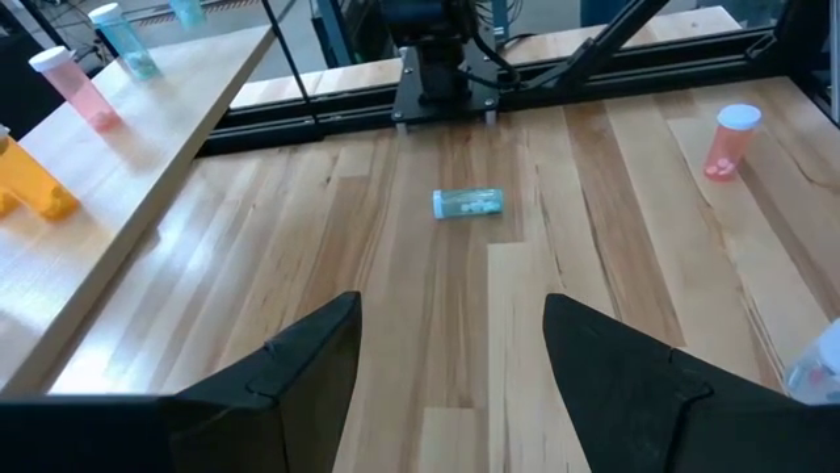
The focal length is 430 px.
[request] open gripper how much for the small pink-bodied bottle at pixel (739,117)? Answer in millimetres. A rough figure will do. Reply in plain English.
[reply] The small pink-bodied bottle at pixel (739,117) measures 27 millimeters across.
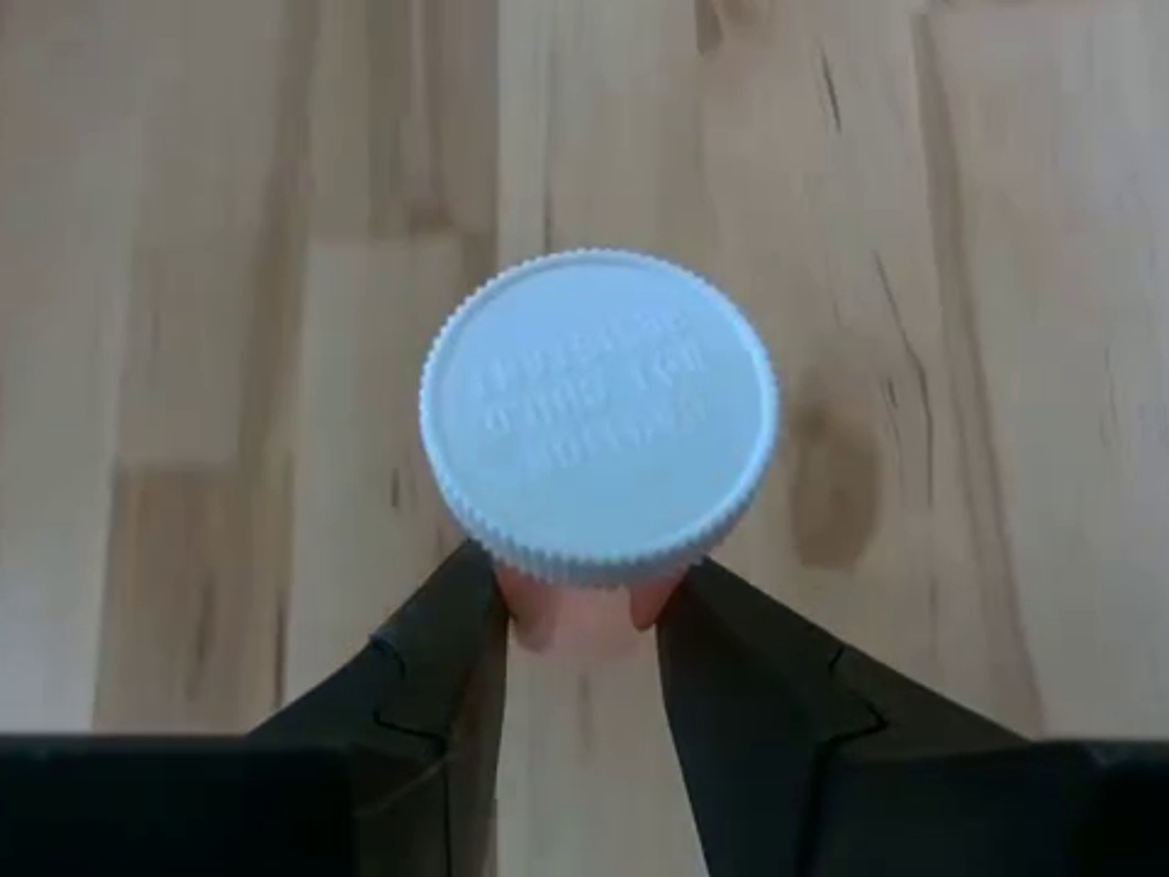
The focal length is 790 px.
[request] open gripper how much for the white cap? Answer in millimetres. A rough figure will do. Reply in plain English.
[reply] The white cap measures 27 millimeters across.
